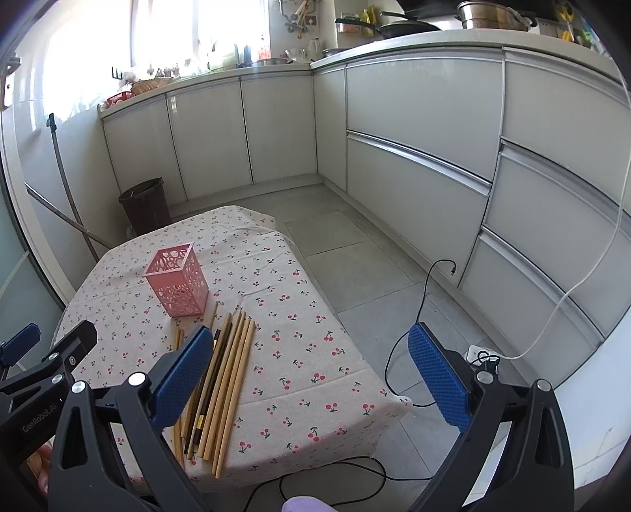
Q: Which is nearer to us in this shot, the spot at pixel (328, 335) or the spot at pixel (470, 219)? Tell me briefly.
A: Closer: the spot at pixel (328, 335)
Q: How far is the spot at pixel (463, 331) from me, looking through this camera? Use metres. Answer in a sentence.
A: The spot at pixel (463, 331) sits about 0.600 m away.
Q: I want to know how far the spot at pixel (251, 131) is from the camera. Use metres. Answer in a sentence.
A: The spot at pixel (251, 131) sits about 1.169 m away.
